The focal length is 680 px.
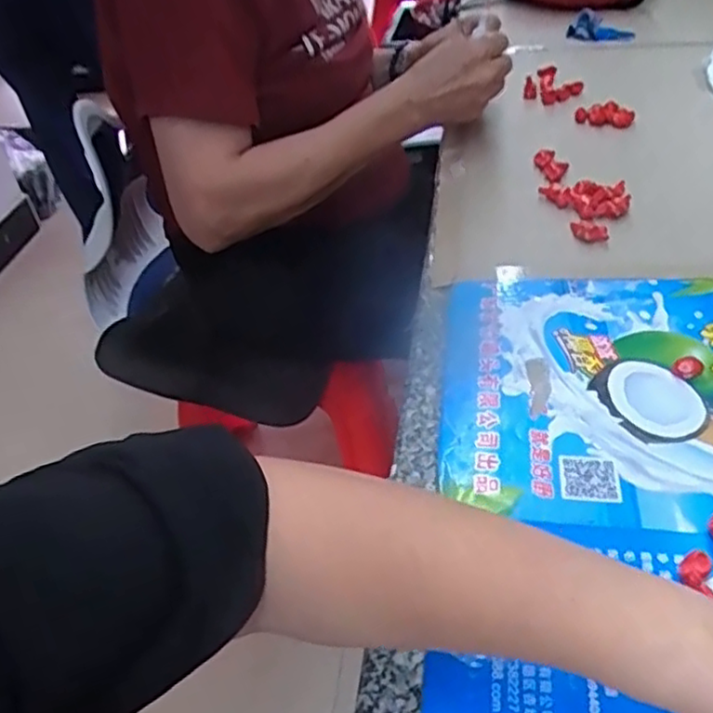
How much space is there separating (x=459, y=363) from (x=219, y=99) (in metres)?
0.439

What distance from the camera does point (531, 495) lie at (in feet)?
1.349

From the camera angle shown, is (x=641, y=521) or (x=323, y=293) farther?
(x=323, y=293)

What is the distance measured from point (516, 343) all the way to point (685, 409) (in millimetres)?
127

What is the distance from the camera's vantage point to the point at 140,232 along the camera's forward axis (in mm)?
1150

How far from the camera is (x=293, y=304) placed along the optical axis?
0.952 metres

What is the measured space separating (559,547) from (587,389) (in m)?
0.223

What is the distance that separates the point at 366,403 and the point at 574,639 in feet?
2.427

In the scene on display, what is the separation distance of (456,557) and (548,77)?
2.556 ft

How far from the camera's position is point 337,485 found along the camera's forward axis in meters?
0.285

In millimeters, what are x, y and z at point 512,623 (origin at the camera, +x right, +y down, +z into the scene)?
(61, 105, 261)

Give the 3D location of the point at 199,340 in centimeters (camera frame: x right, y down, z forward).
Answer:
(-23.2, -2.2, 101.8)

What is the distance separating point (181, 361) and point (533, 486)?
0.697 metres

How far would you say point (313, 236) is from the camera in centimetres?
95.2

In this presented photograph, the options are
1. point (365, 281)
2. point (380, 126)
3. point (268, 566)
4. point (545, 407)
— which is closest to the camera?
point (268, 566)

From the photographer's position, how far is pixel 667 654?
0.819 feet

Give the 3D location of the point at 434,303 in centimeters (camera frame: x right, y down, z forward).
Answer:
(6.6, -4.4, 58.4)

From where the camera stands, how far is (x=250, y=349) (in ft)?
3.243

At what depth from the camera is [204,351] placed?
1.007 meters

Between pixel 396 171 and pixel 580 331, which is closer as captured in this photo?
pixel 580 331

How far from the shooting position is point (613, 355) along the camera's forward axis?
1.644 feet

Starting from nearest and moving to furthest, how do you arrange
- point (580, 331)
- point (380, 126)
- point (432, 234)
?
1. point (580, 331)
2. point (432, 234)
3. point (380, 126)

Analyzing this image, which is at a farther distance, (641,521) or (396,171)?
(396,171)
